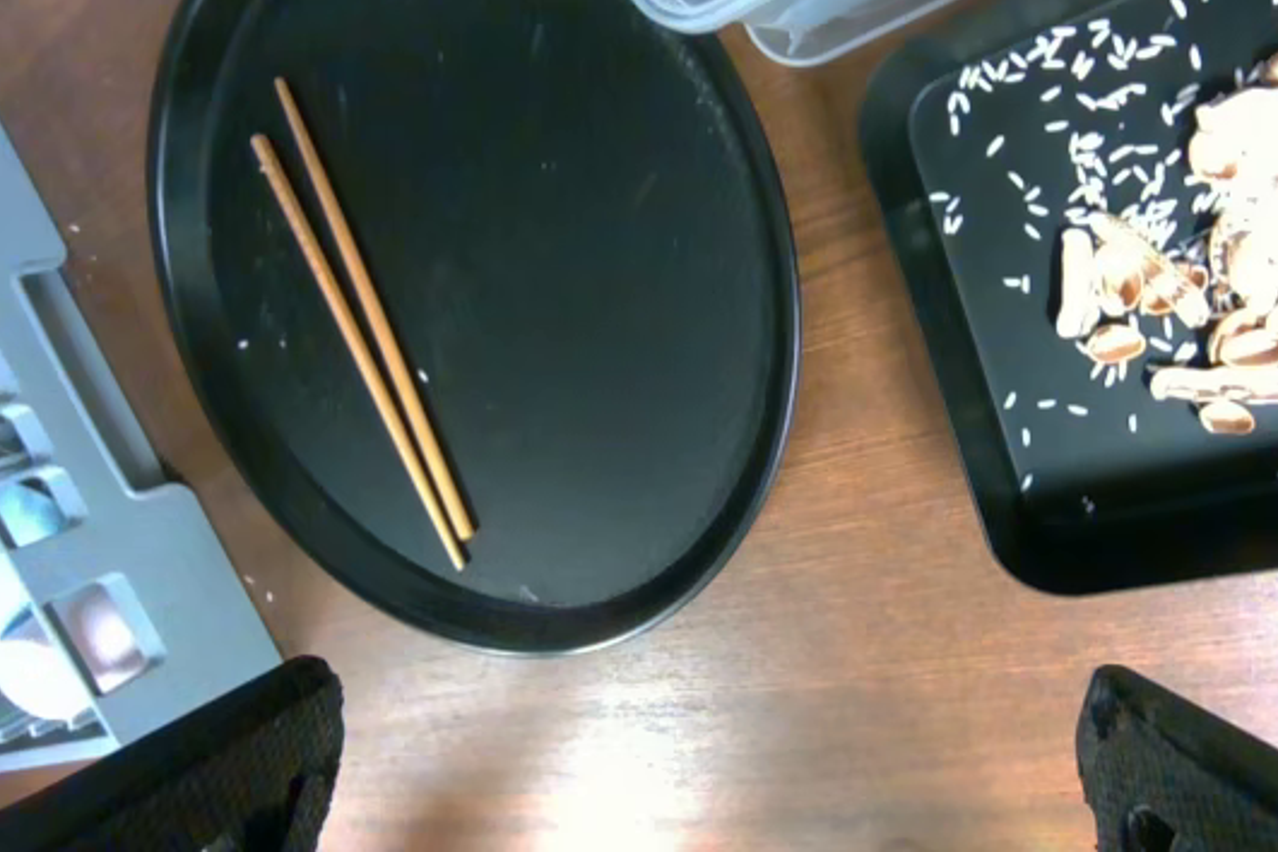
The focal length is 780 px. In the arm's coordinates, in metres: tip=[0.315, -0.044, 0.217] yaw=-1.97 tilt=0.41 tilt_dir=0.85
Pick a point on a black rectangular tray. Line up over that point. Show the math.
Black rectangular tray: pixel (1158, 504)
Going straight down, the gripper lands at: (926, 360)
Offset right in the image ≈ 0.082 m
Offset up in the image ≈ -0.050 m
Image right, in the arm's axes = (cos(yaw), sin(yaw)) = (cos(-1.97), sin(-1.97)) = (-0.389, -0.921)
Image up, in the arm's axes = (-sin(yaw), cos(yaw)) = (0.921, -0.389)
Move = offset right × image right + offset up × image up = 0.082 × (-0.389, -0.921) + (-0.050) × (0.921, -0.389) = (-0.078, -0.056) m
New position = tip + move = (0.315, -0.044) + (-0.078, -0.056) = (0.237, -0.100) m
Length of the move = √((-0.078)² + (-0.056)²) = 0.096 m
Lined up already (within 0.02 m)? 0.096 ≥ 0.02, so no
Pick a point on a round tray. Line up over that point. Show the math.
Round tray: pixel (537, 128)
Going straight down, the gripper lands at: (926, 360)
Offset right in the image ≈ -0.168 m
Offset up in the image ≈ 0.080 m
Image right, in the arm's axes = (cos(yaw), sin(yaw)) = (cos(-1.97), sin(-1.97)) = (-0.389, -0.921)
Image up, in the arm's axes = (-sin(yaw), cos(yaw)) = (0.921, -0.389)
Move = offset right × image right + offset up × image up = -0.168 × (-0.389, -0.921) + 0.080 × (0.921, -0.389) = (0.139, 0.124) m
New position = tip + move = (0.315, -0.044) + (0.139, 0.124) = (0.454, 0.080) m
Length of the move = √(0.139² + 0.124²) = 0.186 m
Lined up already (within 0.02 m)? 0.186 ≥ 0.02, so no
